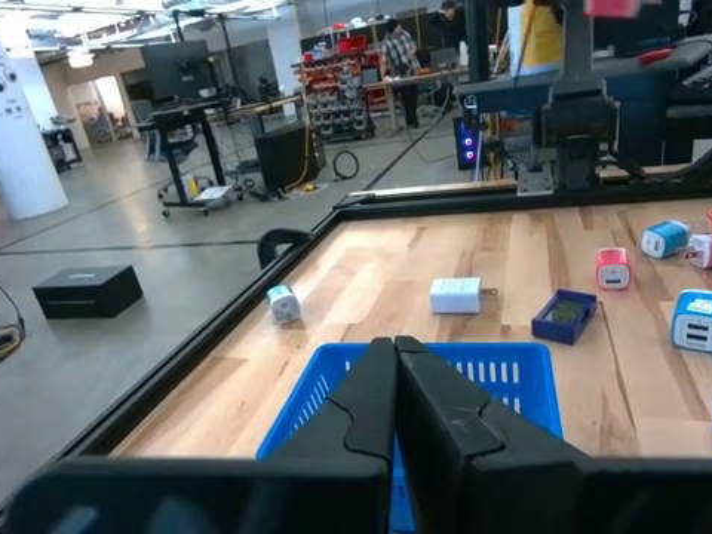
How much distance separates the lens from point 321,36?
4.667 m

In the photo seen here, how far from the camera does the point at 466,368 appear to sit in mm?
319

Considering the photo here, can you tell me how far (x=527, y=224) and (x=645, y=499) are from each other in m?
0.654

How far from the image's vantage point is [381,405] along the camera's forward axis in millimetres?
72

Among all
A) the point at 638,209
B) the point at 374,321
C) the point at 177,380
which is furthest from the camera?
the point at 638,209

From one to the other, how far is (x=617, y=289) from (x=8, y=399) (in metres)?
2.429

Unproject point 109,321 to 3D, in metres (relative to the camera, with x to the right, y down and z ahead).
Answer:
(-1.361, 0.298, 2.612)

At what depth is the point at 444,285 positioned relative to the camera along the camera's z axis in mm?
474

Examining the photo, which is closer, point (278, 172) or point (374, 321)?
point (374, 321)

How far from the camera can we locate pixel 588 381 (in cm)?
34.7

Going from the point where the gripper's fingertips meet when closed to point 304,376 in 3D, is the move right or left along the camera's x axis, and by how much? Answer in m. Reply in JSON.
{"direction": "left", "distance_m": 0.043}

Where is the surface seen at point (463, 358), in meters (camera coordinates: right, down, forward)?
(0.071, 0.060, 0.317)

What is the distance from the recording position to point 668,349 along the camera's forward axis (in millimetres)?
364

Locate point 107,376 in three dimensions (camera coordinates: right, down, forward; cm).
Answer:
(-109.4, 48.0, 208.4)

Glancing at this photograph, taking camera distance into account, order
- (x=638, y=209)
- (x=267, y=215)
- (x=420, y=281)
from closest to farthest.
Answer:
(x=420, y=281) < (x=638, y=209) < (x=267, y=215)

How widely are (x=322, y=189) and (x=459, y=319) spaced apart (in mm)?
3836

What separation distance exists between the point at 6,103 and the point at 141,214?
1.520 meters

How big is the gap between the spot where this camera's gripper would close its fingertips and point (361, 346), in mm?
227

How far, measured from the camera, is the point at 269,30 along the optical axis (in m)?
4.672

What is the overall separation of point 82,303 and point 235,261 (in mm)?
904

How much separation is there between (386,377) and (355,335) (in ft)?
1.256

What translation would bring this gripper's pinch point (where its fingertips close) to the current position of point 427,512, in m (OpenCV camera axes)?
(0.003, 0.019, -0.034)

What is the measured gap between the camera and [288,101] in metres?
4.614

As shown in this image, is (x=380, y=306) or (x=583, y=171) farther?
(x=583, y=171)

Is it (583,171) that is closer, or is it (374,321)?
(374,321)

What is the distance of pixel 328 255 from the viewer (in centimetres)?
67.3

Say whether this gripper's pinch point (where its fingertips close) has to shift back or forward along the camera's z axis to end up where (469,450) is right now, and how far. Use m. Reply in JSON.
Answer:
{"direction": "back", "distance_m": 0.050}
